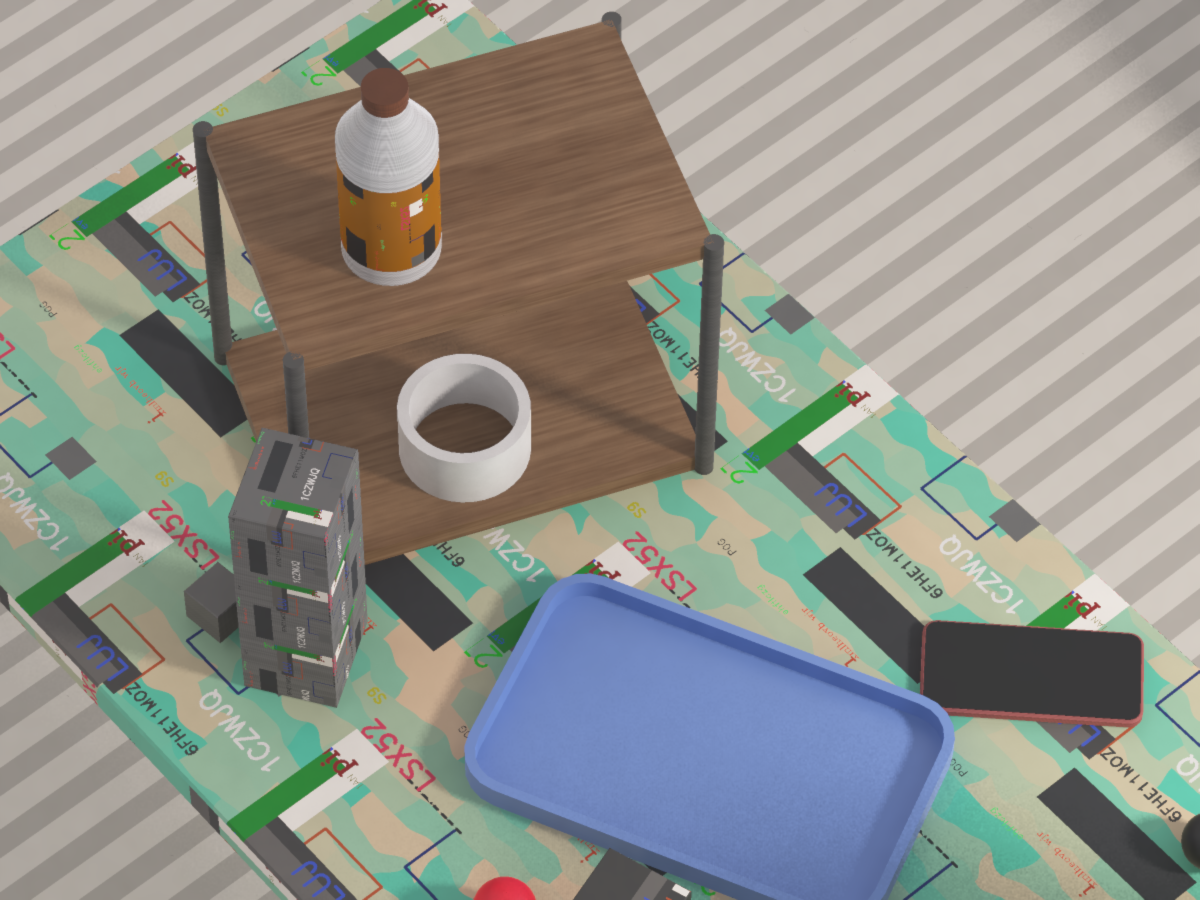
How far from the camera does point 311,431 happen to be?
3.466m

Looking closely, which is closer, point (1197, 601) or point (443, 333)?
point (443, 333)

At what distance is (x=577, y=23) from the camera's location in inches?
182.66

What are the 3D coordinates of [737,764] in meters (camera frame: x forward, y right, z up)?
(3.329, 0.092, -0.211)

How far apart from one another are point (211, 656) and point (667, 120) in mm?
1318

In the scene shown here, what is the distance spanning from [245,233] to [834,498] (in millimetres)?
477

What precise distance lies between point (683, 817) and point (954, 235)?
1.302 meters

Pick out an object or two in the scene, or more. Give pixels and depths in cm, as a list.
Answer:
- bottle [388, 183]: 314.3 cm
- tray [707, 748]: 333.6 cm

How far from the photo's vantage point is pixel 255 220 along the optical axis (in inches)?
128.44

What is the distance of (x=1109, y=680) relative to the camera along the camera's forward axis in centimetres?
336.3

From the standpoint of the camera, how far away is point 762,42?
4.628 metres

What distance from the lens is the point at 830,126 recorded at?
4572 mm

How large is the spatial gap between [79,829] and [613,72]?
1.082 metres

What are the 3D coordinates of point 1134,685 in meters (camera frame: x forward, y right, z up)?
(3.361, 0.362, -0.160)

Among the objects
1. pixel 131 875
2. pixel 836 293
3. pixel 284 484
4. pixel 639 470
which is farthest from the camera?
pixel 836 293

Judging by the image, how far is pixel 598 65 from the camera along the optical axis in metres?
3.339

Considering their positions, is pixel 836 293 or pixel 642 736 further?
pixel 836 293

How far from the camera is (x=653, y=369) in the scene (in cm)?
349.8
